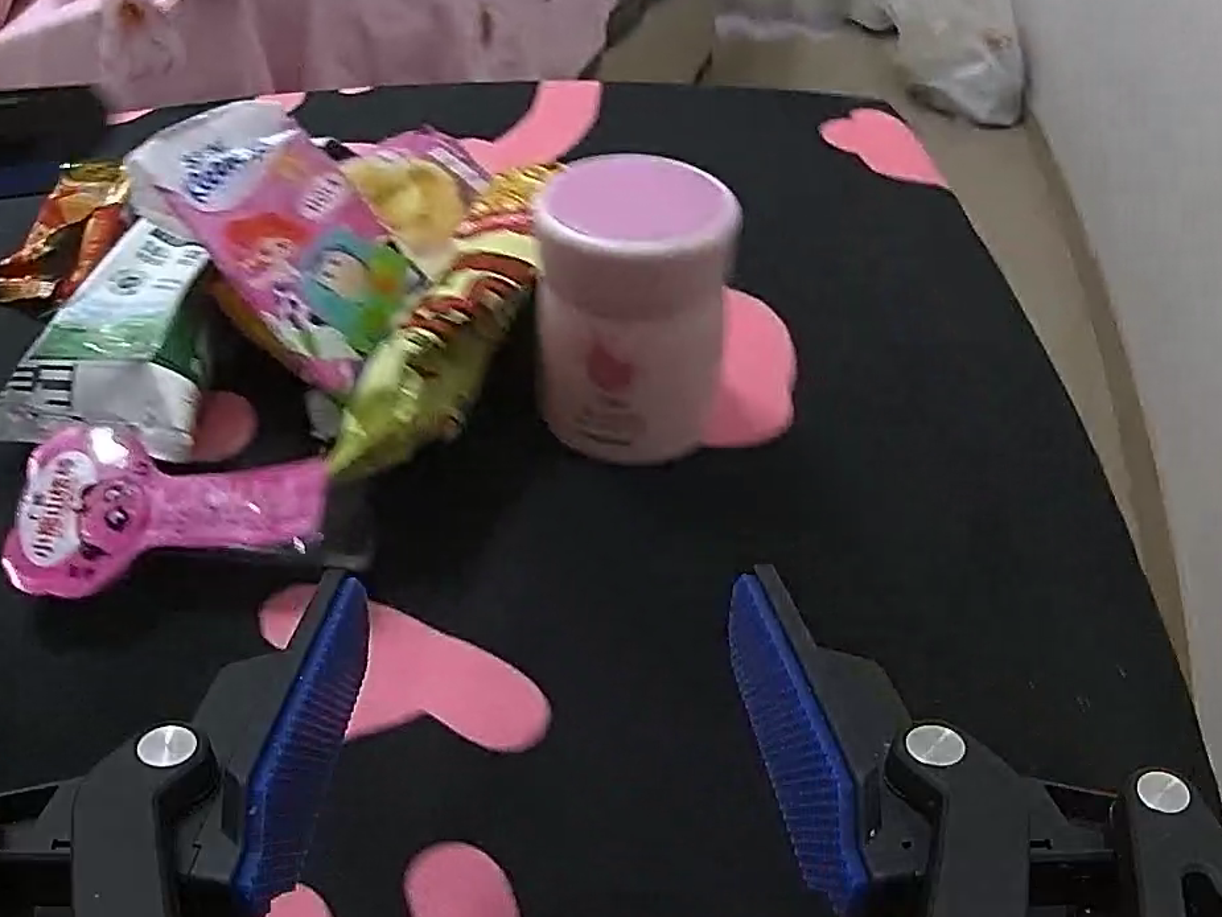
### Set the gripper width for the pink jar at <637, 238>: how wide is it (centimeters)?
About 4.5 cm, judging by the image.

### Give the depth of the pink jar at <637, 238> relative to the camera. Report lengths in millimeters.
Approximately 178 mm.

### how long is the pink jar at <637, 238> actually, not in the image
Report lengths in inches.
Best guess, 3.1 in.

